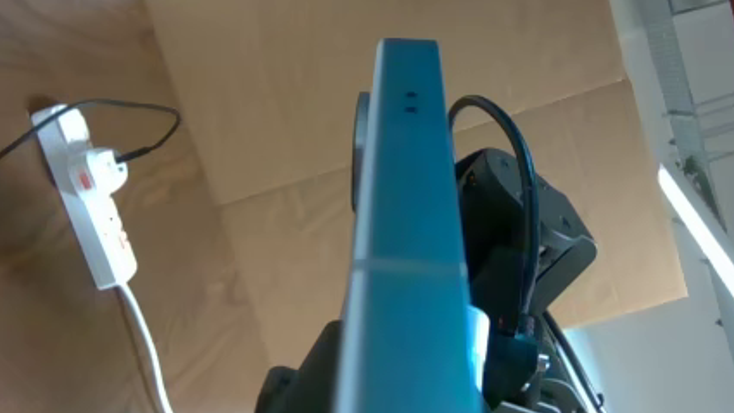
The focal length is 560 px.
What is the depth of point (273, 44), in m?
1.006
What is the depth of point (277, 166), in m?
1.042
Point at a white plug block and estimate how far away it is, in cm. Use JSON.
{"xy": [90, 175], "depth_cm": 58.0}
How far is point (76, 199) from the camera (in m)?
0.598
